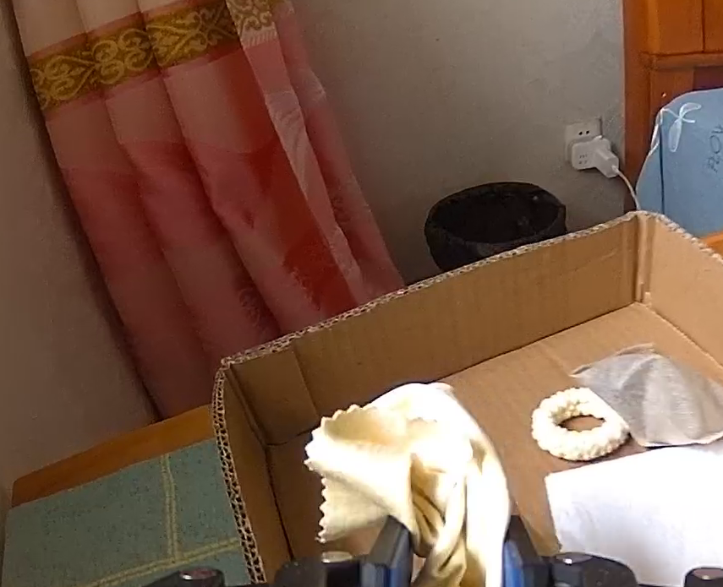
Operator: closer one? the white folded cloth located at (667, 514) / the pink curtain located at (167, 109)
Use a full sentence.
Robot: Between the white folded cloth located at (667, 514) and the pink curtain located at (167, 109), the one closer to the camera is the white folded cloth.
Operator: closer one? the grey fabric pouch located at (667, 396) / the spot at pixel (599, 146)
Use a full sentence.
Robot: Between the grey fabric pouch located at (667, 396) and the spot at pixel (599, 146), the one closer to the camera is the grey fabric pouch located at (667, 396).
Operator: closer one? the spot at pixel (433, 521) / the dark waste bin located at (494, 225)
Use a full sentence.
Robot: Between the spot at pixel (433, 521) and the dark waste bin located at (494, 225), the one closer to the camera is the spot at pixel (433, 521).
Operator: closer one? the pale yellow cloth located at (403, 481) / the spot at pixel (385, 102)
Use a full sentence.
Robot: Between the pale yellow cloth located at (403, 481) and the spot at pixel (385, 102), the one closer to the camera is the pale yellow cloth located at (403, 481).
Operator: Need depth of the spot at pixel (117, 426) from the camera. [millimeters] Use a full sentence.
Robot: The spot at pixel (117, 426) lies at roughly 642 millimeters from the camera.
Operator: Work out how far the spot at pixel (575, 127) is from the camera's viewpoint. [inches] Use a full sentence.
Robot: Along the camera's viewing axis, the spot at pixel (575, 127) is 48.3 inches out.
